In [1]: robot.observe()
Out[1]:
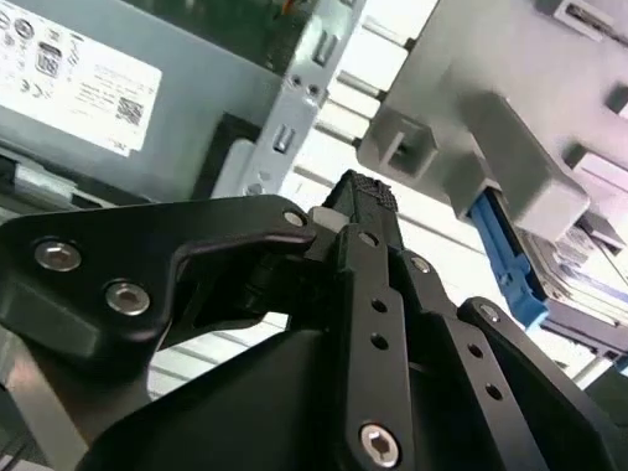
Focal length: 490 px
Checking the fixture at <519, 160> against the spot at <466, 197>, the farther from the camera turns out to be the spot at <466, 197>.
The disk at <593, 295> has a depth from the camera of 0.266 m.
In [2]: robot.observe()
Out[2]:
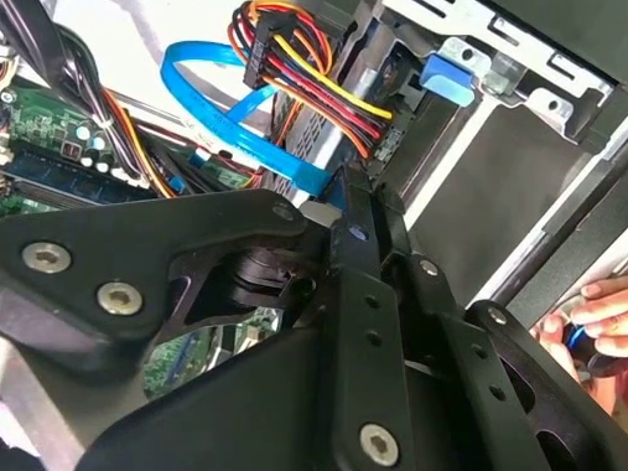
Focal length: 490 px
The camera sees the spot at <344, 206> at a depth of 0.132 m.
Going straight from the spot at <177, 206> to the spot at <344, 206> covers 0.051 m.
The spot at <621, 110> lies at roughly 0.149 m from the camera.
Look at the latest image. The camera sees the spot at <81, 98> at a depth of 0.232 m.
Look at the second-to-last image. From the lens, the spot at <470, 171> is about 0.356 m away.
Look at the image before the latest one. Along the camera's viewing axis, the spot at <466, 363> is 0.088 m out.
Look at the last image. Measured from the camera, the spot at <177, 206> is 0.095 m away.
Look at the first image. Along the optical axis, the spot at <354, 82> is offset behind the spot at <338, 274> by 0.246 m.
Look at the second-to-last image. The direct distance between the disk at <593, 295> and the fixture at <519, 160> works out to 0.086 m.
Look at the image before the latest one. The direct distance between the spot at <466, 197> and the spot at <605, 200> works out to 0.119 m.
